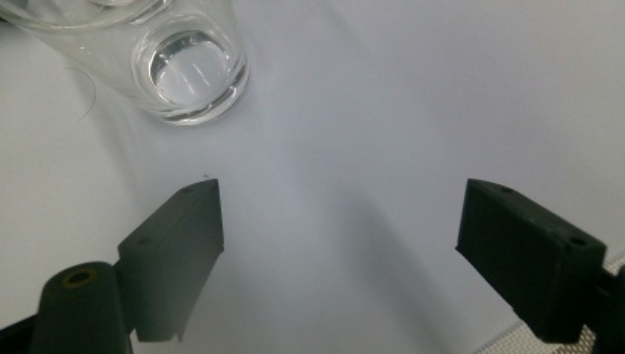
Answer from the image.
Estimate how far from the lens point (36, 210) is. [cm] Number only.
16.6
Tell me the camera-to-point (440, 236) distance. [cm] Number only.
15.1
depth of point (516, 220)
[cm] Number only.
7.5
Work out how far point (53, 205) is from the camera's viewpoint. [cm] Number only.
16.6
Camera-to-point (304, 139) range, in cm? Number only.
16.7
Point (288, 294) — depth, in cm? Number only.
14.9
